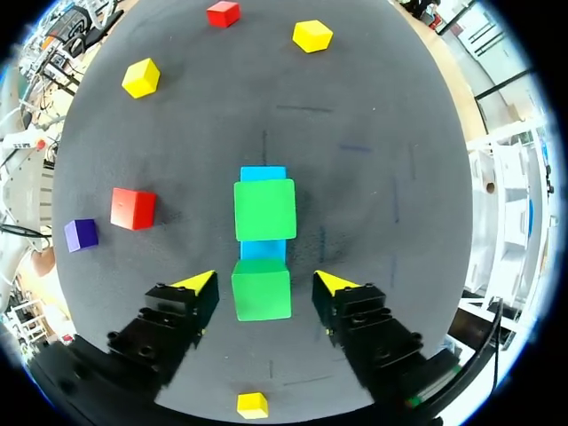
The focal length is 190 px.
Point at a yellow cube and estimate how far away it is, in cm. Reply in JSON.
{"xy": [143, 74], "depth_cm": 11.6}
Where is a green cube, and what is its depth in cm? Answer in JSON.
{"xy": [264, 203], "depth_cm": 9.0}
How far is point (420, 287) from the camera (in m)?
0.157
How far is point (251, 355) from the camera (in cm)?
14.6
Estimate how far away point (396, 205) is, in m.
0.156
